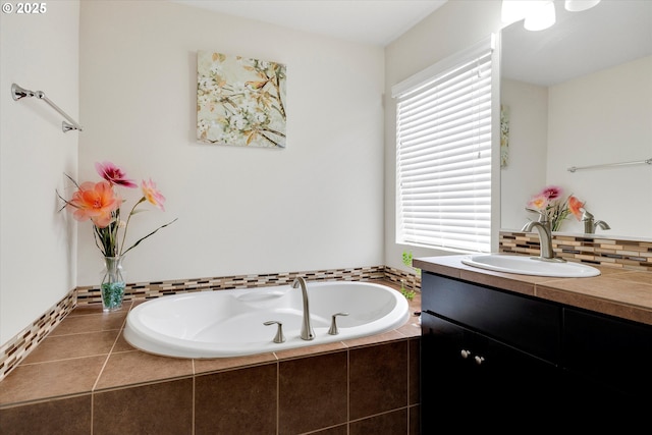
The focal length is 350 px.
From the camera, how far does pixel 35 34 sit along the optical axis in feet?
4.87

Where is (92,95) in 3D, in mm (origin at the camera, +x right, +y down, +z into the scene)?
(-1414, -739, 2111)

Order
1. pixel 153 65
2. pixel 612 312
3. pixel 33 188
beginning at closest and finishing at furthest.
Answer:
1. pixel 612 312
2. pixel 33 188
3. pixel 153 65

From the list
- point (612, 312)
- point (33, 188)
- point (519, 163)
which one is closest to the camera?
point (612, 312)

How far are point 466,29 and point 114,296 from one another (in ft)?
8.54

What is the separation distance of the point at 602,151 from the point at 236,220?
2049 mm

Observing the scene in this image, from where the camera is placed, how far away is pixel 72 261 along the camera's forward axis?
204cm

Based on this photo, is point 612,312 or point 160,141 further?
point 160,141

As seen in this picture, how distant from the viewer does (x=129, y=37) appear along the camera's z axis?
2188 mm

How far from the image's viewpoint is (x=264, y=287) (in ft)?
7.82

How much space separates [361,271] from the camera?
2830 millimetres

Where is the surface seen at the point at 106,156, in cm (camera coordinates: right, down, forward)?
(-135, -38, 215)

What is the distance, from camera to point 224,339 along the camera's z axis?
2.15m

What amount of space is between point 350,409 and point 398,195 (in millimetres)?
1684

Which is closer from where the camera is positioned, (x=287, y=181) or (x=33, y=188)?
(x=33, y=188)

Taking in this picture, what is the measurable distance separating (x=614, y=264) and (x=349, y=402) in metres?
1.23

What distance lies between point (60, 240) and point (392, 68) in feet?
8.28

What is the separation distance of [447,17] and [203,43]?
5.28 feet

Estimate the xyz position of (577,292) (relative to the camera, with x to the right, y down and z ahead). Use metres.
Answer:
(0.72, 0.22, 1.01)

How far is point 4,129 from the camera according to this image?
4.04 feet

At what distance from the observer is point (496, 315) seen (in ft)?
4.14

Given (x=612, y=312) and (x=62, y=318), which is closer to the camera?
(x=612, y=312)

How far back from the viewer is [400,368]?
1.59m
